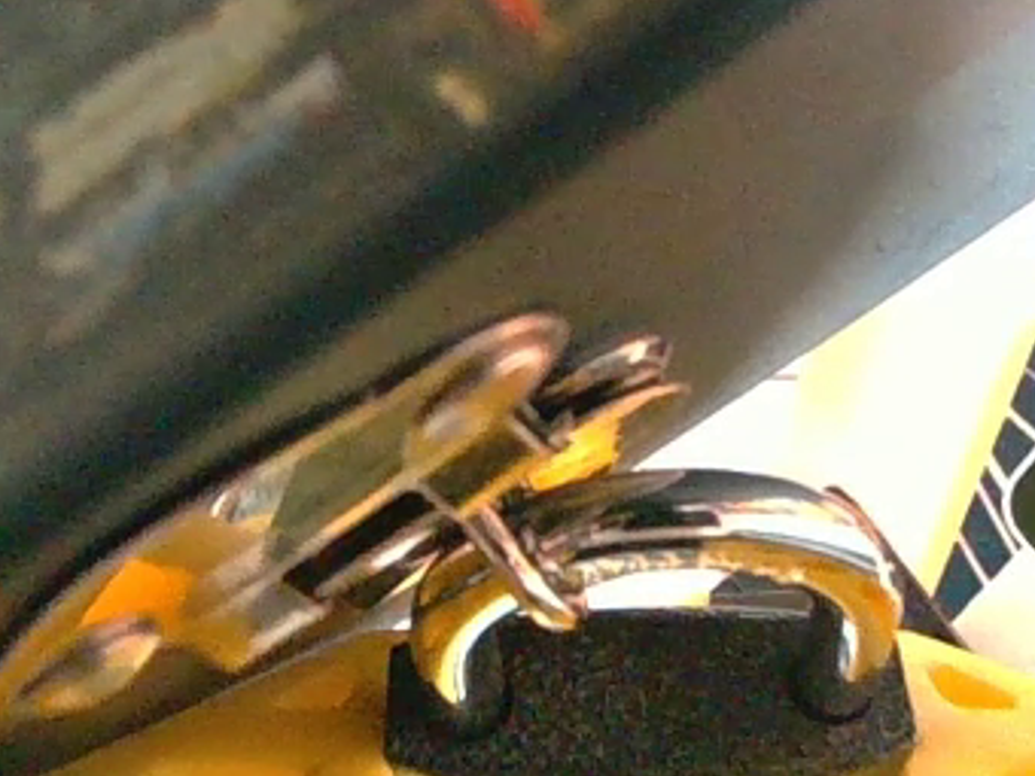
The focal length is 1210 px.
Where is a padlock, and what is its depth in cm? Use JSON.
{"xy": [643, 768], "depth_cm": 6.8}
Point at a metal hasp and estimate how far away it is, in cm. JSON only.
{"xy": [269, 561], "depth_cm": 6.1}
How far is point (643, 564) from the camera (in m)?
0.065
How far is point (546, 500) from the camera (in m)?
0.067
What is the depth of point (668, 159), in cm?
5.3
